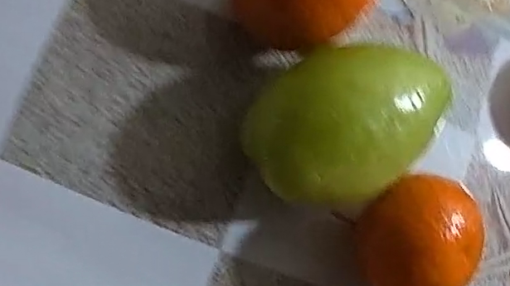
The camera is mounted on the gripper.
The real width of the green mango at (339, 125) is roughly 41 mm.
Between the green mango at (339, 125) and the orange at (422, 234), the distance is 39 mm.
The overall length of the green mango at (339, 125) works out to 57 mm.
The distance between the camera and the orange at (422, 234) comes out to 135 mm.
The picture puts the green mango at (339, 125) at a depth of 126 mm.
